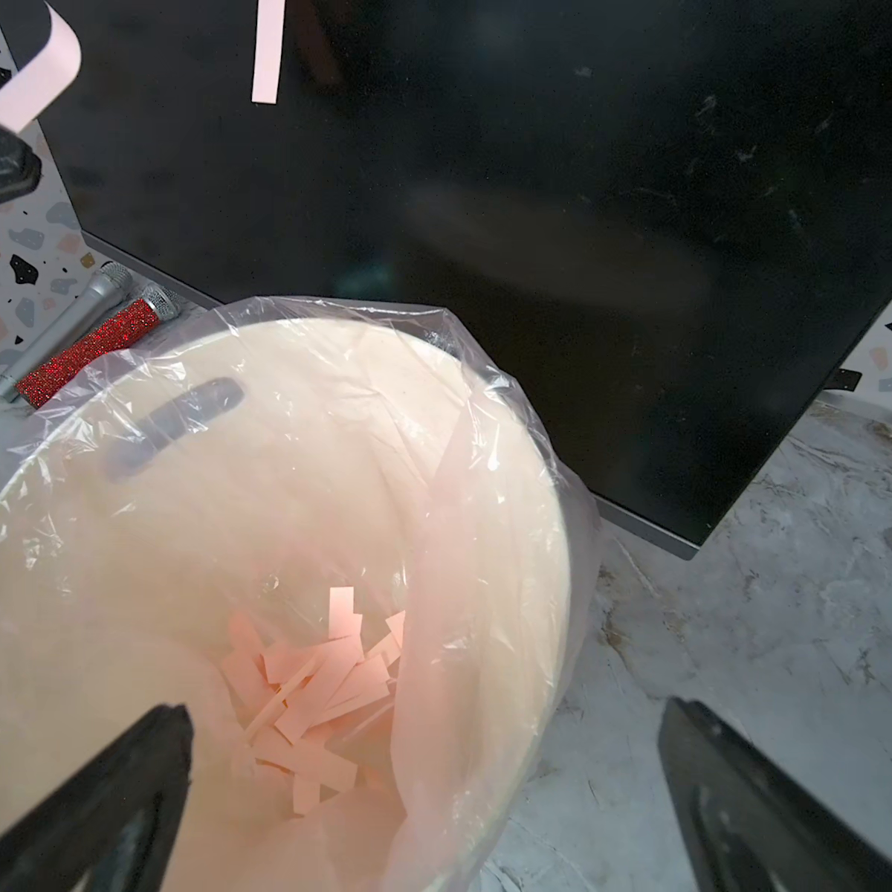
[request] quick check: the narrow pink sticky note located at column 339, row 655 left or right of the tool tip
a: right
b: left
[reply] b: left
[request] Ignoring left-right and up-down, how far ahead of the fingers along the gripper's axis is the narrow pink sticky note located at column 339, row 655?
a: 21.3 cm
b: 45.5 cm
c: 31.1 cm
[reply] a: 21.3 cm
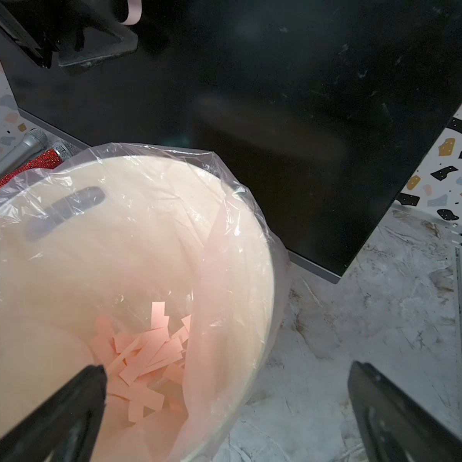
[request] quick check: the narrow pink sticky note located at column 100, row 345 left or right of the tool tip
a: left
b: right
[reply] a: left
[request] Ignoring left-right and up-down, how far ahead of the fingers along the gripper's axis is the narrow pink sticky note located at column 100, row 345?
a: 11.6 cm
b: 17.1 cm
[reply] b: 17.1 cm
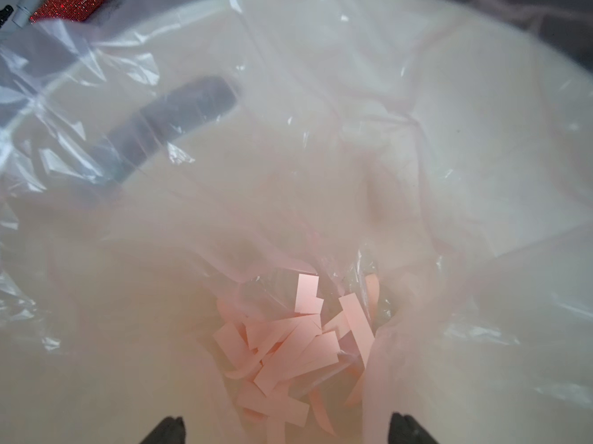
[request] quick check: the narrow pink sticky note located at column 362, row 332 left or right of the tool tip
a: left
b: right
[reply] b: right
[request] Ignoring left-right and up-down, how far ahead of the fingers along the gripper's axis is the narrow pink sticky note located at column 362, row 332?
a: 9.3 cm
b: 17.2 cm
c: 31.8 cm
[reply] b: 17.2 cm
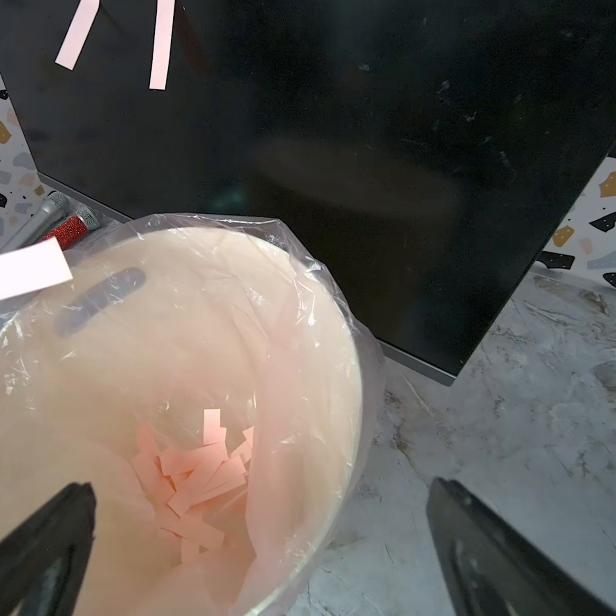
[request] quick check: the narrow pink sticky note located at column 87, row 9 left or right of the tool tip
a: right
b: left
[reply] b: left
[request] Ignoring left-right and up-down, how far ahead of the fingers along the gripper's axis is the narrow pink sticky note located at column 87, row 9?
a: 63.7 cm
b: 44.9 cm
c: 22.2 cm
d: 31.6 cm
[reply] d: 31.6 cm
